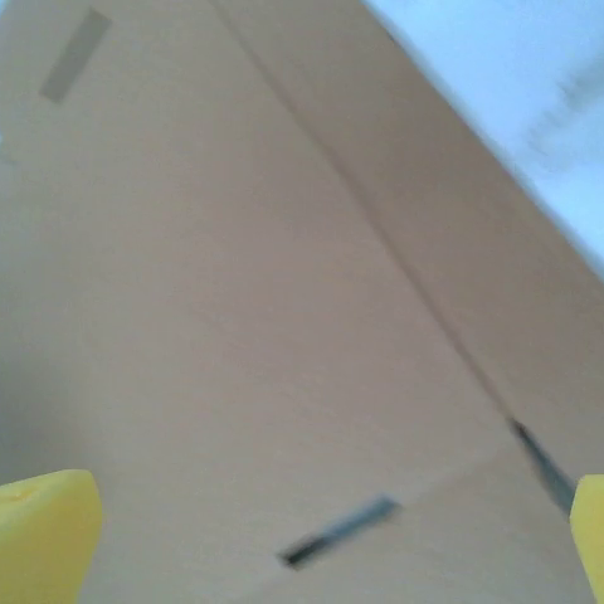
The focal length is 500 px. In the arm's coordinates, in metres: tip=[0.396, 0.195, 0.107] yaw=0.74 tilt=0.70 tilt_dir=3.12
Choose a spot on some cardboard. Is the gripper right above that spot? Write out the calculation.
Cardboard: pixel (247, 316)
Where the gripper would land: (474, 417)
Gap right in the image ≈ -0.102 m
Gap up in the image ≈ 0.035 m
Image right, in the arm's axes = (cos(yaw), sin(yaw)) = (cos(0.74), sin(0.74)) = (0.738, 0.674)
Image up, in the arm's axes = (-sin(yaw), cos(yaw)) = (-0.674, 0.738)
Move = gap right · image right + gap up · image up = -0.102 · (0.738, 0.674) + 0.035 · (-0.674, 0.738) = (-0.099, -0.043) m
New position = tip + move = (0.396, 0.195) + (-0.099, -0.043) = (0.297, 0.152) m
Length of the move = √((-0.099)² + (-0.043)²) = 0.108 m
Lined up (within 0.02 m)? 0.108 ≥ 0.02, so no
